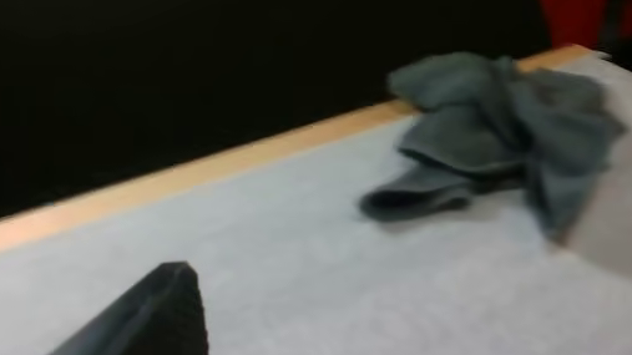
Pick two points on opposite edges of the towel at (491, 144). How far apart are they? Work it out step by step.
Actual span ≈ 20.5 cm
Edge pixels: (406, 135), (606, 157)
Span in the image = sqrt((606 - 406)^2 + (157 - 135)^2) = 201 px
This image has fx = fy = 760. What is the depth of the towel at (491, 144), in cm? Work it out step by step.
Distance = focal length * actual span / span in the image = 760 * 20.5 / 201 = 77.5 cm
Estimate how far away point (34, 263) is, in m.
0.704
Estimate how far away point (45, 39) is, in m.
1.176
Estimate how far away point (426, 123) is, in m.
0.801
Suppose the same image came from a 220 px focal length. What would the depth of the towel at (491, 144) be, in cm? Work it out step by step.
Distance = focal length * actual span / span in the image = 220 * 20.5 / 201 = 22.4 cm
